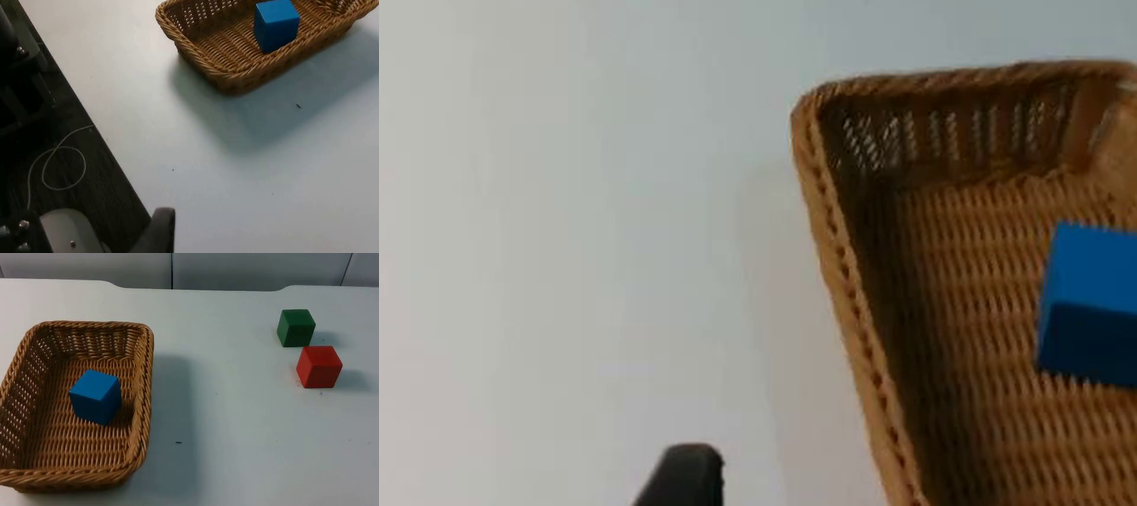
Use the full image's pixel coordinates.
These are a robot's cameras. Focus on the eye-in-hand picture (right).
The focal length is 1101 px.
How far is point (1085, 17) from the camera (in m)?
0.73
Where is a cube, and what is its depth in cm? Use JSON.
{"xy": [1105, 301], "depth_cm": 46.0}
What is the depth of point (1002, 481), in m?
0.46
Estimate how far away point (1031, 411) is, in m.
0.48
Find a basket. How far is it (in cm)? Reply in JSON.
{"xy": [827, 236], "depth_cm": 48.9}
